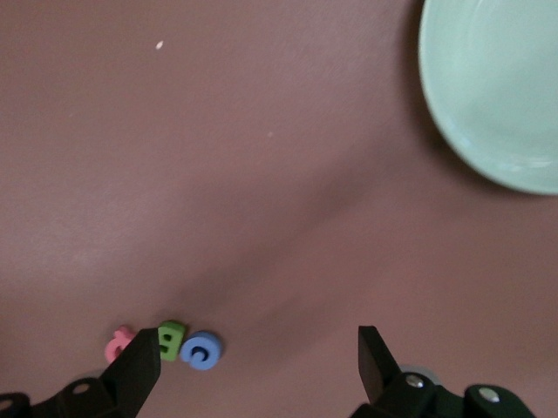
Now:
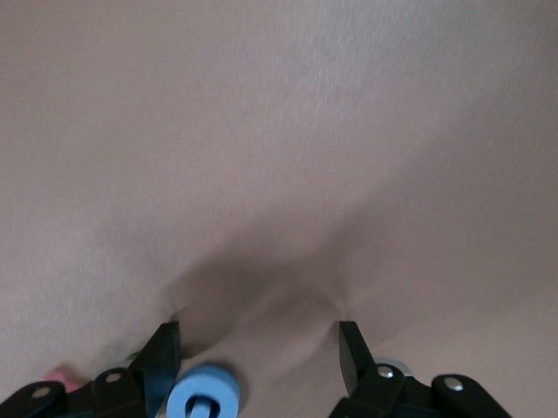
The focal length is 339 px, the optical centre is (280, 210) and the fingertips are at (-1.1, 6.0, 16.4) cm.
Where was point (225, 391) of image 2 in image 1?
[212, 347]
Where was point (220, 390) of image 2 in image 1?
[209, 346]
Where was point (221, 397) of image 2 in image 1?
[210, 349]
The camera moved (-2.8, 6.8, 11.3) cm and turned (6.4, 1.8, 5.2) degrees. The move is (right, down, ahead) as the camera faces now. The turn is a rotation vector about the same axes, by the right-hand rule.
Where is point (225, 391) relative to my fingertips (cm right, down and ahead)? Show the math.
In image 1: (212, 347)
Lens distortion: small
With the camera's turn undone = (212, 347) rotated by (-6.4, -1.8, -5.2) degrees = (212, 401)
Disparity in x = 212 − 225 = -13 px
Pixels from centre = 212 − 280 = -68 px
Depth = (focal length × move right − pixels from centre × move ahead) ÷ disparity = (339 × (-2.8) − (-68) × 11.3) ÷ (-13) = (-949.2 − (-768.4)) ÷ (-13) = -180.8 ÷ (-13) = 13.9 cm
Right of the camera = (x − centre x) × depth ÷ focal length = (225 − 280) × 13.9 ÷ 339 = -2.3 cm
Down from the camera = (y − centre y) × depth ÷ focal length = (391 − 210) × 13.9 ÷ 339 = 7.4 cm
From the fingertips = (right, down, depth) − fingertips = (-2.3, 7.4, 13.9) − (-1.1, 6.0, 16.4) = (-1.2, 1.4, -2.5) cm
Between the fingers? maybe
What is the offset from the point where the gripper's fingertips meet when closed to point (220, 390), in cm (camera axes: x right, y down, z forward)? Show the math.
In image 1: (209, 346)
Lens distortion: small, but the parallax is too slight for a reliable depth
Estimated depth ≈ 14.8 cm
Right of the camera ≈ -2.7 cm
Down from the camera ≈ 8.0 cm
From the fingertips = (right, down, depth) − fingertips = (-2.7, 8.0, 14.8) − (-1.1, 6.0, 16.4) = (-1.6, 2.0, -1.6) cm
Between the fingers? maybe
